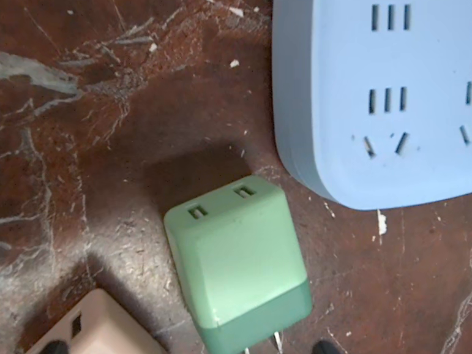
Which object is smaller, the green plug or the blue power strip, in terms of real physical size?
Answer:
The green plug
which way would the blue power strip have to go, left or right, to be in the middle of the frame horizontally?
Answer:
Left
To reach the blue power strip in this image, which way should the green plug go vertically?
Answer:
Up
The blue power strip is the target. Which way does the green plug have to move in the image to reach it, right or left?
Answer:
Right
